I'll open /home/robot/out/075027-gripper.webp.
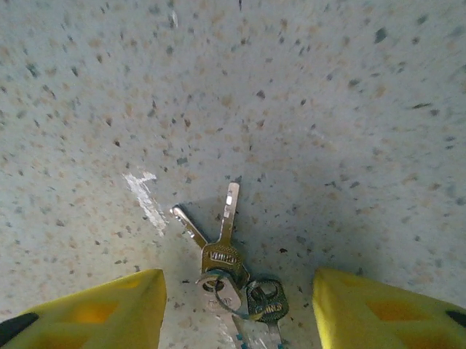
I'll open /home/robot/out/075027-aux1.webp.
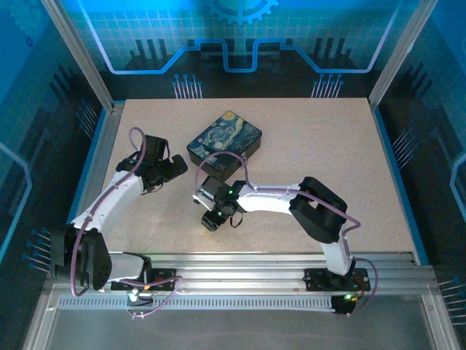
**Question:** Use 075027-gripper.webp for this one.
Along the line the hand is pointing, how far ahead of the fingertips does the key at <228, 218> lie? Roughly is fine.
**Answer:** 13 mm.

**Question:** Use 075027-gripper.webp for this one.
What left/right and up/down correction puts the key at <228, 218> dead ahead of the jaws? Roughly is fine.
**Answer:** 3 mm left, then 16 mm up.

